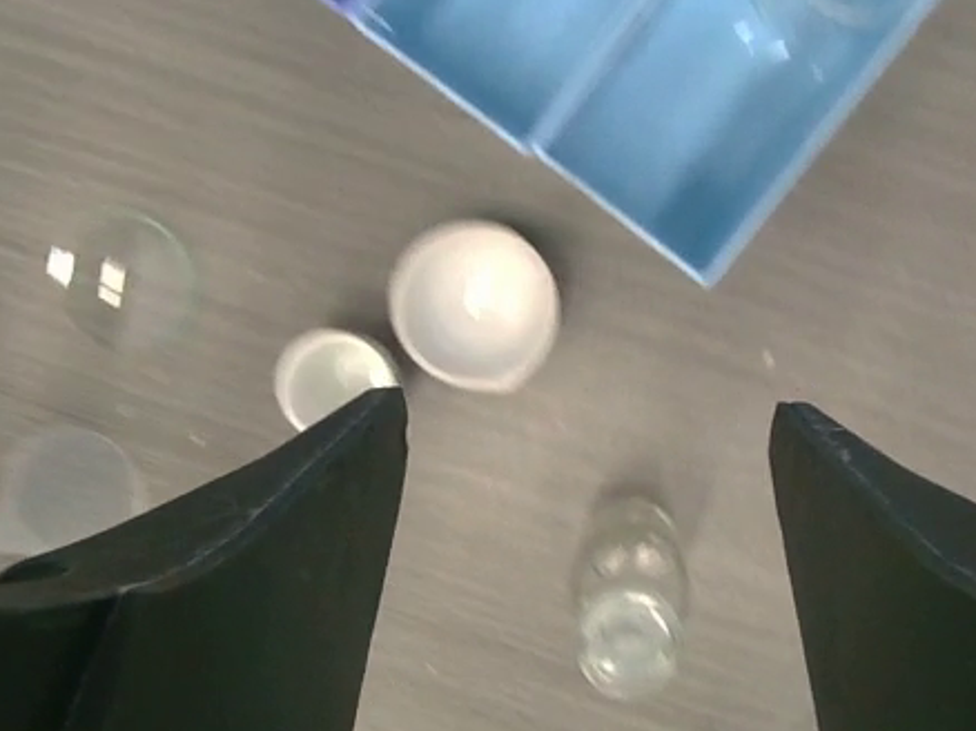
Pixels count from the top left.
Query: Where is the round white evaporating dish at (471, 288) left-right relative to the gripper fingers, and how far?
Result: left: 2.0 in
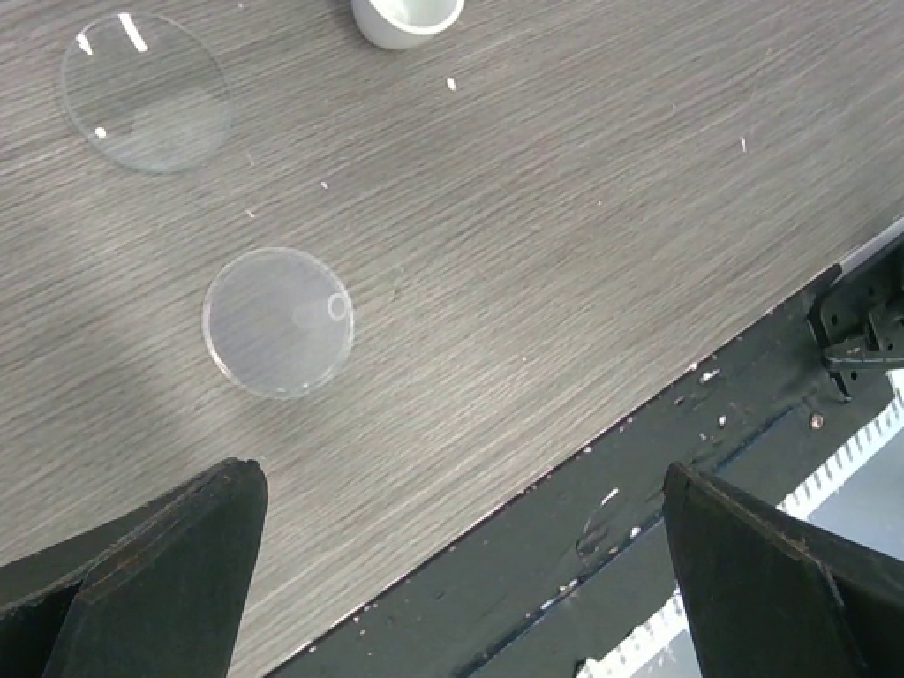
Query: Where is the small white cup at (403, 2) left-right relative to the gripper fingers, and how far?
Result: left: 1.1 in
